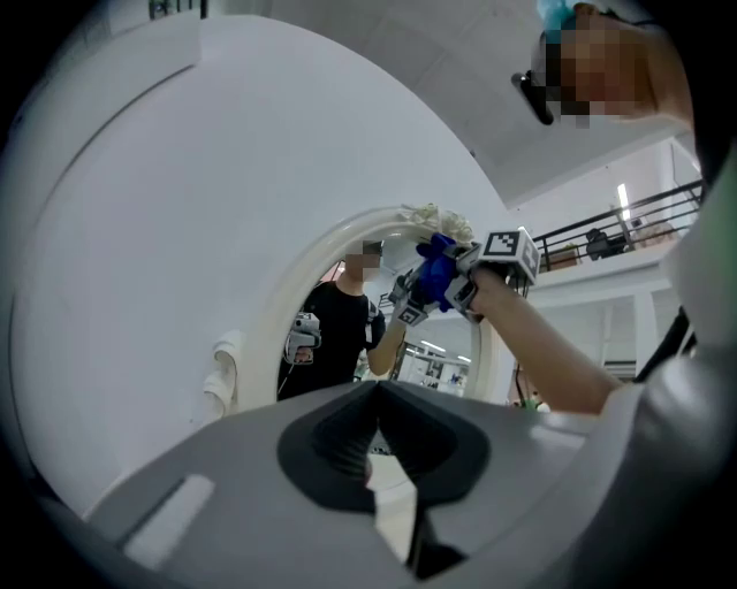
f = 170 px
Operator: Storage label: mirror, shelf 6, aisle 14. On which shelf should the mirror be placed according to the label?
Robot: The mirror should be placed on shelf 6.
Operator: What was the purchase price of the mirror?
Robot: The purchase price of the mirror cannot be determined from the photo.
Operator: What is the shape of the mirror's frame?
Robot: The mirror's frame has a rounded, curved shape.
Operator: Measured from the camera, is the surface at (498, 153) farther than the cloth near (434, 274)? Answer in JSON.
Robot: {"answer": true}
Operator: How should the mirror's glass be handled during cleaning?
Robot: Gently, without pressing hard.
